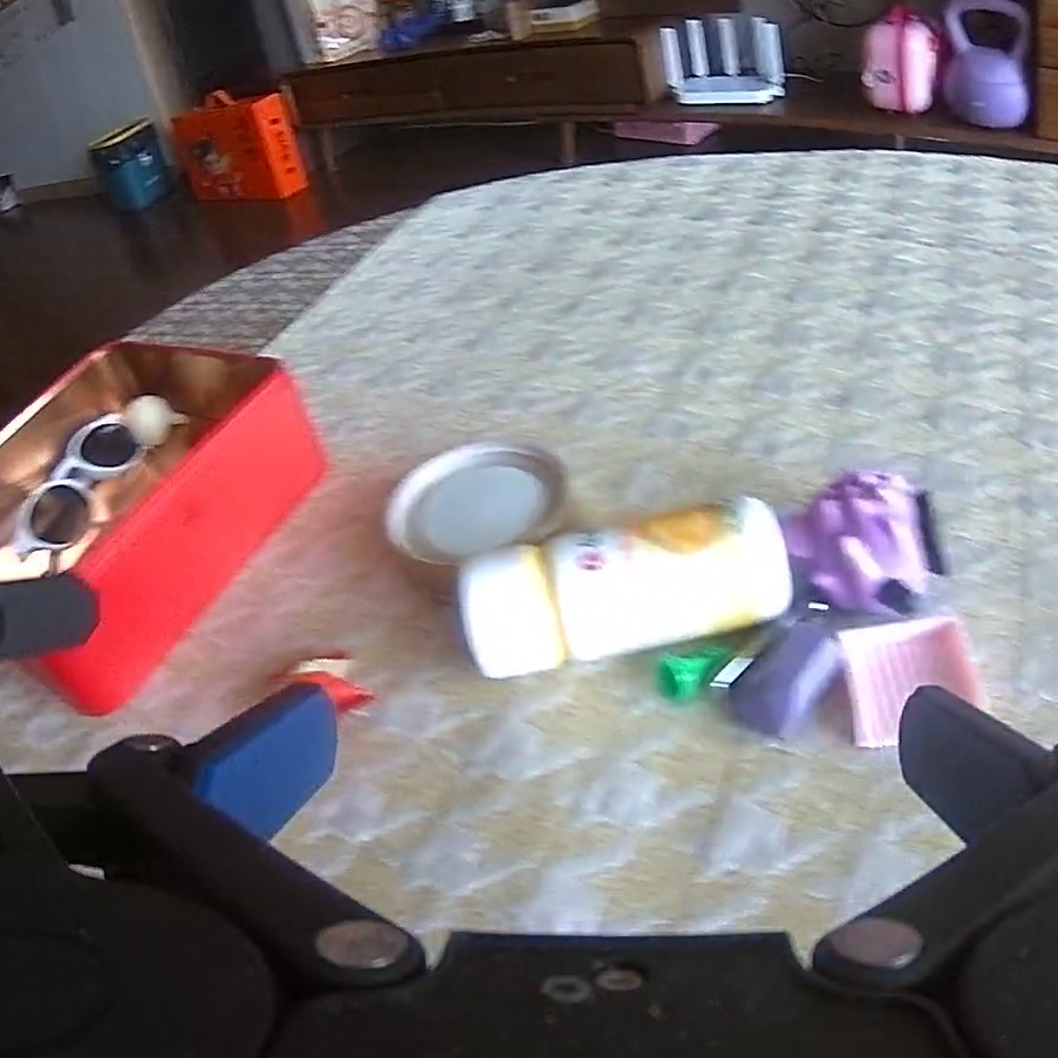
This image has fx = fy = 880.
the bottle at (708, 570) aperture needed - 4 cm.
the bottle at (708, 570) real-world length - 11 cm.
